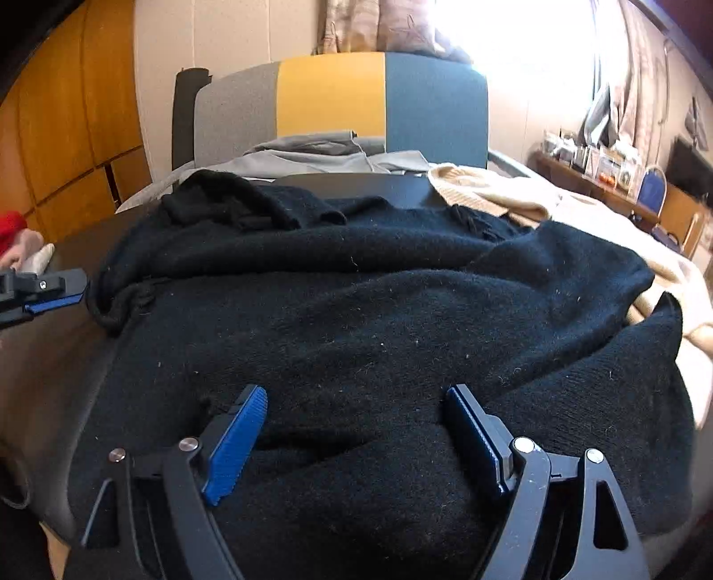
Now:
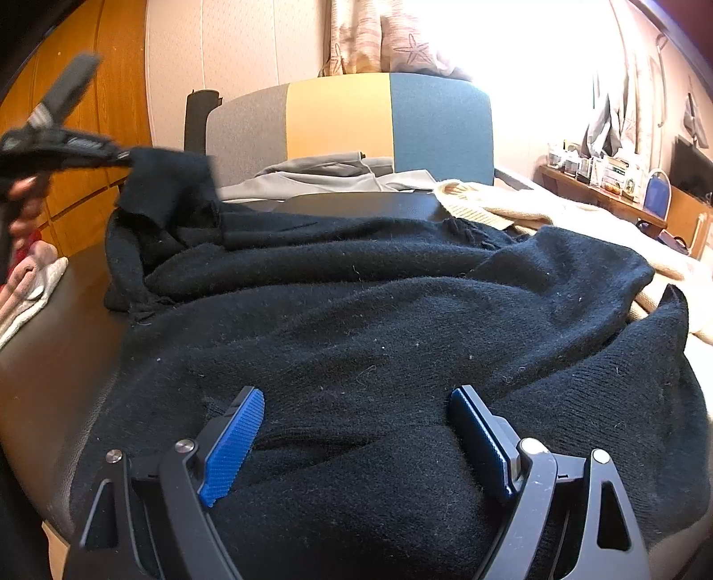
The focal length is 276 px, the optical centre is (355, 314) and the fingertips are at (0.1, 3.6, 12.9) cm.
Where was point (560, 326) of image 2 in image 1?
[557, 326]
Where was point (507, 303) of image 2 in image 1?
[506, 300]
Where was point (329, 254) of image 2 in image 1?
[328, 239]
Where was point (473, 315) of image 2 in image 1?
[472, 312]
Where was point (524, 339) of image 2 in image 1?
[521, 339]
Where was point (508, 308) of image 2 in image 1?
[507, 305]
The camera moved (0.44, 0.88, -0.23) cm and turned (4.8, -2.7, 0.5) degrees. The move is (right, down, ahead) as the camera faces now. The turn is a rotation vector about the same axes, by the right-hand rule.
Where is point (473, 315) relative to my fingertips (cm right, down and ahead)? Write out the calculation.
In image 1: (472, 312)
Lens distortion: small
With the camera's turn undone = (472, 312) rotated by (-4.8, 2.7, -0.5) degrees = (488, 334)
Disparity in y = 334 - 315 = 19 px
Pixels from centre = 334 - 314 = 20 px
Depth = (focal length · move down - pixels from centre · move ahead) / disparity = (276 · 0.88 - 20 · (-0.23)) / 19 = (242.88 - (-4.6)) / 19 = 247.48 / 19 = 13.0 cm
Right of the camera ≈ 6.0 cm
Down from the camera ≈ 0.1 cm
From the fingertips = (right, down, depth) - fingertips = (6.0, 0.1, 13.0) - (0.1, 3.6, 12.9) = (5.9, -3.5, 0.1) cm
If I closed now, would that point be between the fingertips? no
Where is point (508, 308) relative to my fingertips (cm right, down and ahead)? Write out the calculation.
In image 1: (507, 305)
Lens distortion: large, but it has little effect on this depth
With the camera's turn undone = (507, 305) rotated by (-4.8, 2.7, -0.5) degrees = (525, 327)
Disparity in y = 327 - 308 = 19 px
Pixels from centre = 327 - 314 = 13 px
Depth = (focal length · move down - pixels from centre · move ahead) / disparity = (276 · 0.88 - 13 · (-0.23)) / 19 = (242.88 - (-2.99)) / 19 = 245.87 / 19 = 12.9 cm
Right of the camera ≈ 8.0 cm
Down from the camera ≈ -0.3 cm
From the fingertips = (right, down, depth) - fingertips = (8.0, -0.3, 12.9) - (0.1, 3.6, 12.9) = (7.9, -3.9, 0.0) cm
If I closed now, would that point be between the fingertips? no
